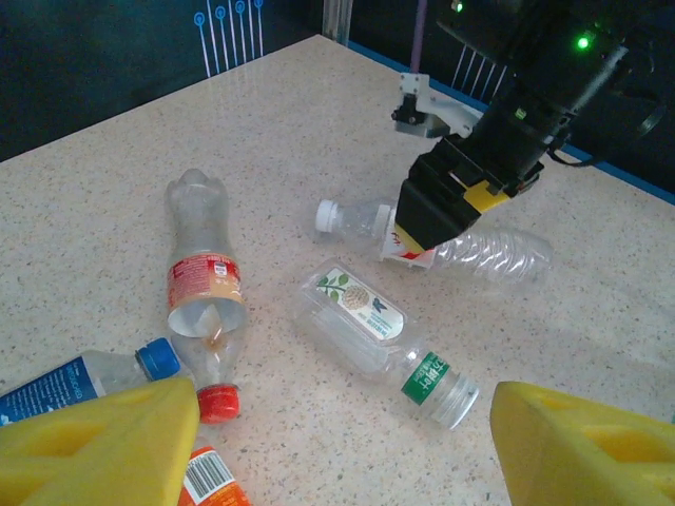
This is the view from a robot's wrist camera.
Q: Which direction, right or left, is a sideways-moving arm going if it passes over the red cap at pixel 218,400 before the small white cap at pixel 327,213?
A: Right
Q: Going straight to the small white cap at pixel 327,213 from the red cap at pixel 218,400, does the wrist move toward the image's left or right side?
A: Right
